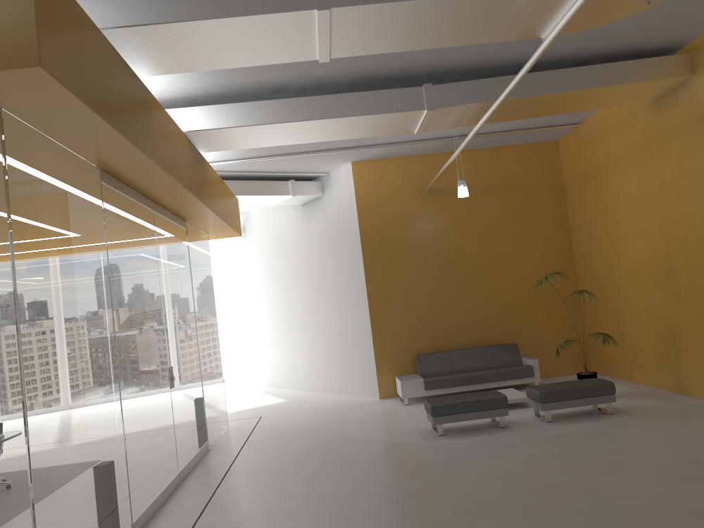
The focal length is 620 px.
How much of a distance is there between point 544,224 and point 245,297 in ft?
26.8

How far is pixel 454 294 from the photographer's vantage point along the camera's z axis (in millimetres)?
11710

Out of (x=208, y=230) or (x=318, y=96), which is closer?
(x=318, y=96)

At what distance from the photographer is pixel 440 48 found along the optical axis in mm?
6896

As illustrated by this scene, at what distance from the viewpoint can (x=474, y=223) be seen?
38.8ft

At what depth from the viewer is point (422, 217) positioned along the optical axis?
1179 centimetres

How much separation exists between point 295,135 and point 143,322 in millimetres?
3068

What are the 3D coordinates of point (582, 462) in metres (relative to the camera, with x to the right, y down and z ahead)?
(2.25, 1.94, 6.04)

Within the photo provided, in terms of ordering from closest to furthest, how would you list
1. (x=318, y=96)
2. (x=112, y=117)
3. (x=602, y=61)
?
(x=112, y=117), (x=318, y=96), (x=602, y=61)

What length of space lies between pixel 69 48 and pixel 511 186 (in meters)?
9.38

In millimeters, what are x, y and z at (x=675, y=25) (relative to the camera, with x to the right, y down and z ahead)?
(3670, -2706, 7024)

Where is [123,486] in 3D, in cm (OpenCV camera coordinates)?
(-195, 190, 530)

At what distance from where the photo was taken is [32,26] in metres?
3.43

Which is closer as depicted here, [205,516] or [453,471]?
[205,516]

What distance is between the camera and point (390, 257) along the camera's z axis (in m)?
11.7

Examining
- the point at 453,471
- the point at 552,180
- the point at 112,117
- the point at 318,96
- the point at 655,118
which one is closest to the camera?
the point at 112,117

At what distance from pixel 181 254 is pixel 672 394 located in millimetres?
7173

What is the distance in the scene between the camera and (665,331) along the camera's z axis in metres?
8.95

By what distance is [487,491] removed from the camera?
5.51 metres

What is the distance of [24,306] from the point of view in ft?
12.9

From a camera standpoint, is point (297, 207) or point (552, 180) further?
point (297, 207)

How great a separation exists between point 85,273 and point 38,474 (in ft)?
5.53

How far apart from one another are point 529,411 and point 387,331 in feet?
11.4
